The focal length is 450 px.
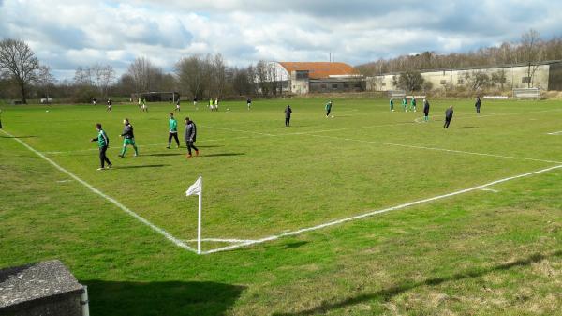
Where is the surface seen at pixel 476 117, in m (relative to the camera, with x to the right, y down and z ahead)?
(18.32, -3.78, 41.84)

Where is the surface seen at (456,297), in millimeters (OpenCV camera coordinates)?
(2221, 1765, 5641)

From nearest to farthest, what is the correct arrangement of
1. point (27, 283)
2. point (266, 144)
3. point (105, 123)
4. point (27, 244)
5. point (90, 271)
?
point (27, 283) < point (90, 271) < point (27, 244) < point (266, 144) < point (105, 123)

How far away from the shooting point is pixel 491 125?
34344 millimetres

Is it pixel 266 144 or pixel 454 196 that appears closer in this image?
pixel 454 196

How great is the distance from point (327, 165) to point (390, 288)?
40.2 ft

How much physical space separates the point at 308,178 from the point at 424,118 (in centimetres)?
2717

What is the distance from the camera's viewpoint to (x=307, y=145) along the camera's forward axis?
80.3ft

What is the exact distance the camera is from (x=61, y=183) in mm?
15711

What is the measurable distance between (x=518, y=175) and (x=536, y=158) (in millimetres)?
4671

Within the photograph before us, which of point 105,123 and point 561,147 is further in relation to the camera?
point 105,123

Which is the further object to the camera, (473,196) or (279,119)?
(279,119)

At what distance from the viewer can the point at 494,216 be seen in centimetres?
980

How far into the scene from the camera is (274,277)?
7.05 meters

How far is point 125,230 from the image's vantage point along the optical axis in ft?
33.1

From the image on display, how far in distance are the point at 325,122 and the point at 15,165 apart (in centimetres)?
2590

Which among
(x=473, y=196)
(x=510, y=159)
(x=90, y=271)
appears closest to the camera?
(x=90, y=271)

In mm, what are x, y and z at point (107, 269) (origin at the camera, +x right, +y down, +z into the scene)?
(-2976, 1909, 7641)

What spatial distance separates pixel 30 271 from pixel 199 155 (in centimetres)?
1803

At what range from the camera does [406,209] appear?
11250mm

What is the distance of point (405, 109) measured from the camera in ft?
184

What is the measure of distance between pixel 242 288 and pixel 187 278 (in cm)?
109

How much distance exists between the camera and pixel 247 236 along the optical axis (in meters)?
9.55
